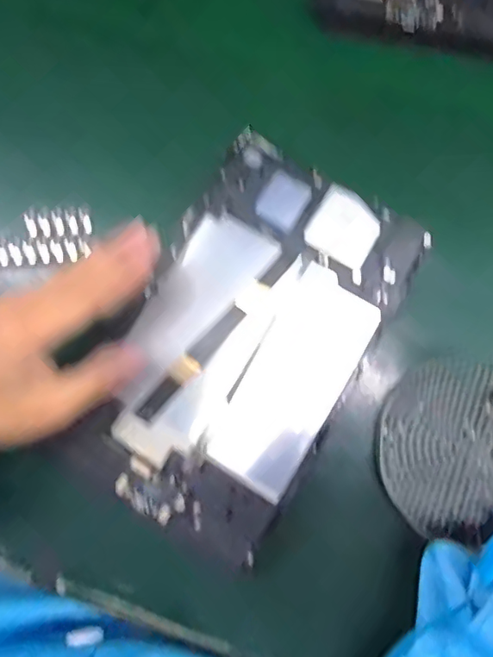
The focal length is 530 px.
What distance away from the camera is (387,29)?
1.228 feet

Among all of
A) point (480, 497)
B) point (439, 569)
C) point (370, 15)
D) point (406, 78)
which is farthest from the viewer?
point (406, 78)

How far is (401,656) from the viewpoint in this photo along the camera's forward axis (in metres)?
0.284

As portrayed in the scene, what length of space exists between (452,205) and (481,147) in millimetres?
59

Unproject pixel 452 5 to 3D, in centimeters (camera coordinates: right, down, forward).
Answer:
(15.1, -23.8, 36.0)

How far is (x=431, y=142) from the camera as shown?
0.471 metres

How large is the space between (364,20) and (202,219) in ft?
0.655

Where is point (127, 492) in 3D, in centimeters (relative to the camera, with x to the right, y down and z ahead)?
(-7.0, 9.7, 33.6)

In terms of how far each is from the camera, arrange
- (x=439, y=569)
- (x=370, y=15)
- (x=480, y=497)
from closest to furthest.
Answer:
(x=439, y=569), (x=480, y=497), (x=370, y=15)

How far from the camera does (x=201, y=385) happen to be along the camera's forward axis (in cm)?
34.3

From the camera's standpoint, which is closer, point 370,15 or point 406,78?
point 370,15

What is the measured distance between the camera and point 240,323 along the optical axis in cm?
34.8

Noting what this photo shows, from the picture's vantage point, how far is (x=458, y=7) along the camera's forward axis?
1.182ft

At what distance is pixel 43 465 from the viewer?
0.400m

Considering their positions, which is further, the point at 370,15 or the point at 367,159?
the point at 367,159

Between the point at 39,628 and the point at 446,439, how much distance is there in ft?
0.856

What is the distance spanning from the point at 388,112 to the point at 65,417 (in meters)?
0.367

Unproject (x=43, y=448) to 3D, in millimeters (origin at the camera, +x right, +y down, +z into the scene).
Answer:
(-143, 83, 399)

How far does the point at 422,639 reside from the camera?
0.279 meters

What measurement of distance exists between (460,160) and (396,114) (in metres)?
0.075

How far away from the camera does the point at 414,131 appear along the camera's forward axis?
46.7cm

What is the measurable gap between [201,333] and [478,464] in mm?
195

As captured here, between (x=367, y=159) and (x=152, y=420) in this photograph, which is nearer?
(x=152, y=420)
